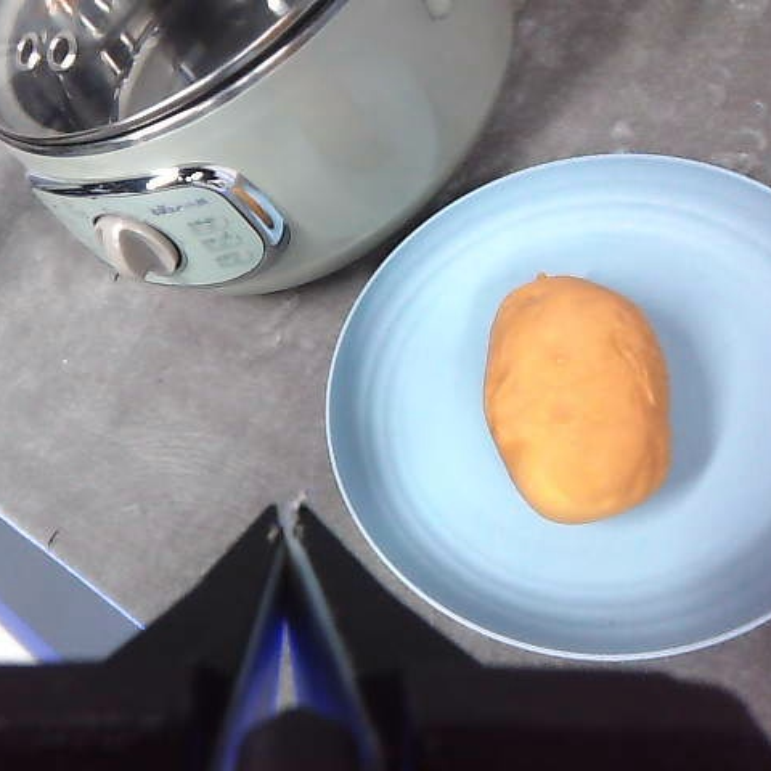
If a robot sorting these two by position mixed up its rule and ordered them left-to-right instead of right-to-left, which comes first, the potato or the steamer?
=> The steamer
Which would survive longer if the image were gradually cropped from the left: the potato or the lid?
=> The potato
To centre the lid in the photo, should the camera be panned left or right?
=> Left
